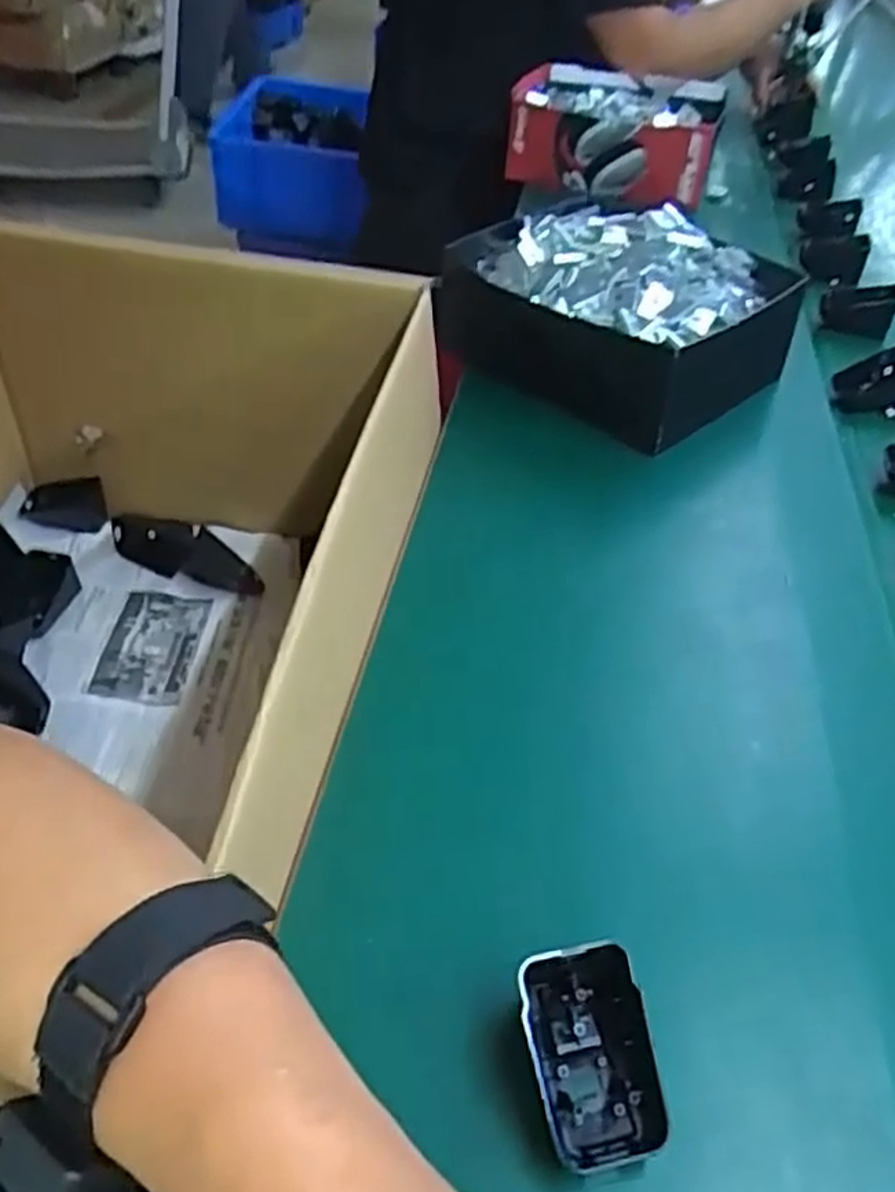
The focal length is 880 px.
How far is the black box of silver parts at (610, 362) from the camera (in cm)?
70.9
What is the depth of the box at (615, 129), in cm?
109.0
